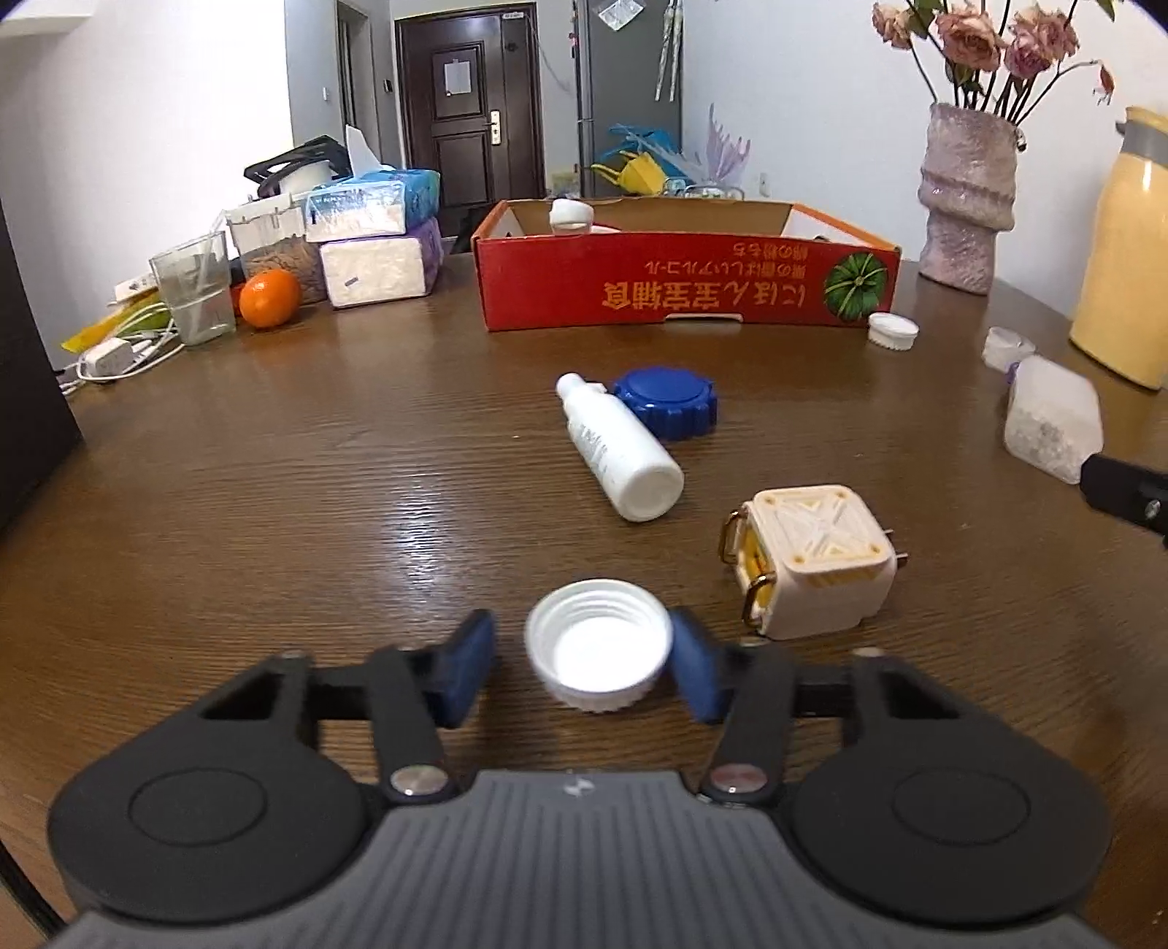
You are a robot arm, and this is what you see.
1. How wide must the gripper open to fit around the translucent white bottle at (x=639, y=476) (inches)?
1.1 inches
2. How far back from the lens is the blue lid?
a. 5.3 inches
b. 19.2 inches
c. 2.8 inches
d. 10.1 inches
d. 10.1 inches
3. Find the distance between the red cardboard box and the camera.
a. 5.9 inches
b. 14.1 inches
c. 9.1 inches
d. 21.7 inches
b. 14.1 inches
